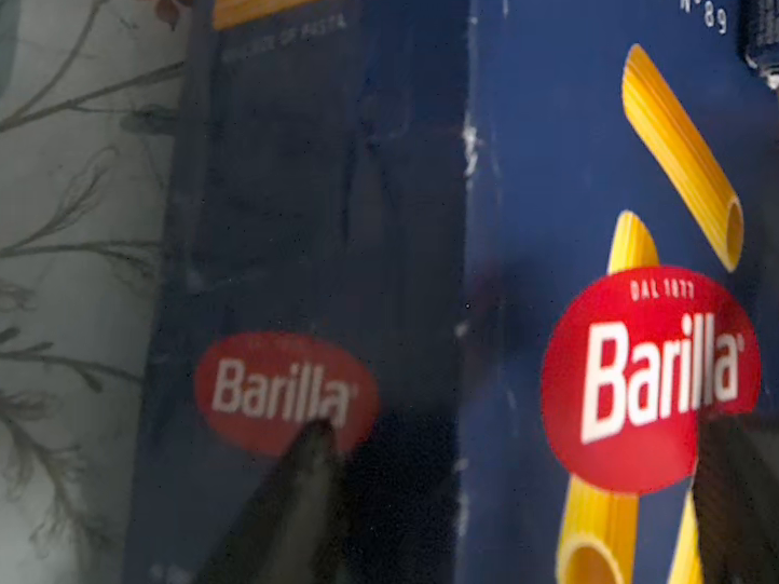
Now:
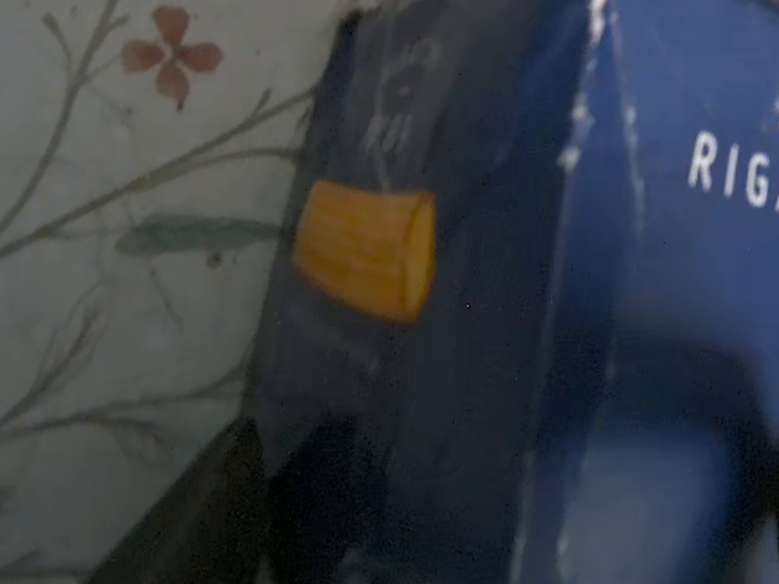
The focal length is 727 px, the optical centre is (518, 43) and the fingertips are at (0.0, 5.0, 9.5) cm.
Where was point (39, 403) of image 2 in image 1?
[58, 229]
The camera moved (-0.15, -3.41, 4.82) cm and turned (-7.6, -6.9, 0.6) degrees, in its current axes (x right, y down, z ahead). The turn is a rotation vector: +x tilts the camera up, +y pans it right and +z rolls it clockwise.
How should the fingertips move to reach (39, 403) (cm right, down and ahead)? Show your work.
Match in image 1: (58, 229)
Lens distortion: small
Without the rotation = (58, 229) rotated by (7.6, 6.9, -0.6) degrees = (183, 124)
Shift in y = 124 - 403 = -279 px
Pixels from centre = 124 - 43 = 81 px
Depth = (focal length * move down - pixels from centre * move ahead) / shift = (727 * (-3.41) - 81 * 4.82) / (-279) = (-2479.07 - 390.42) / (-279) = -2869.49 / (-279) = 10.3 cm
Right of the camera ~ -6.8 cm
Down from the camera ~ 4.8 cm
From the fingertips = (right, down, depth) - fingertips = (-6.8, 4.8, 10.3) - (0.0, 5.0, 9.5) = (-6.8, -0.2, 0.8) cm
Between the fingers? no
